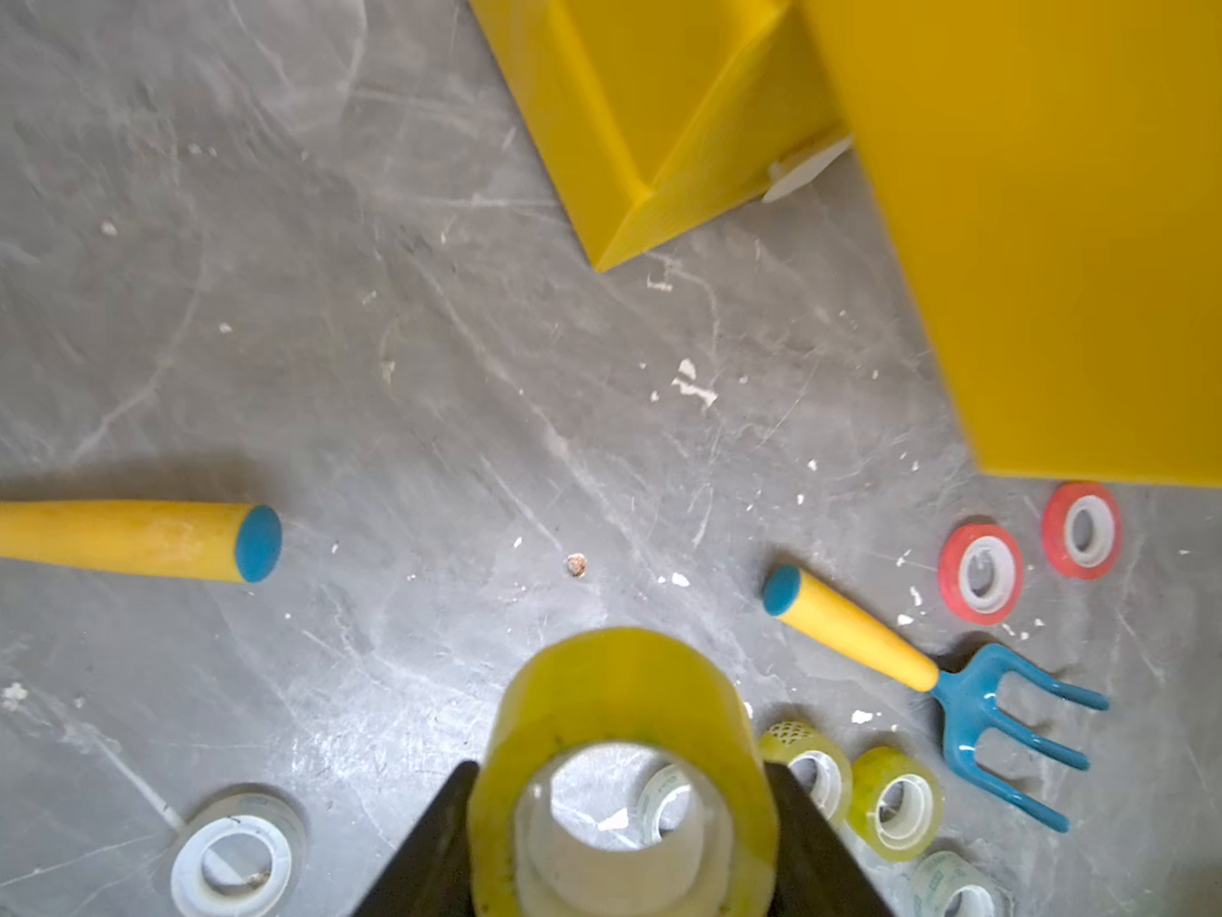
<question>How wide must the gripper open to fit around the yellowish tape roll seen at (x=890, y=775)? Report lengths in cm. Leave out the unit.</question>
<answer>4.9</answer>
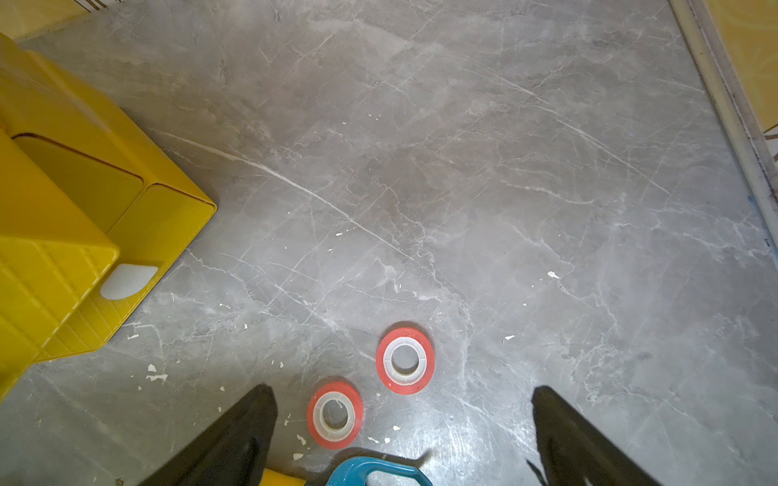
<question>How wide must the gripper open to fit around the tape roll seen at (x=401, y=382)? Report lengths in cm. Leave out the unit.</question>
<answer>5.4</answer>
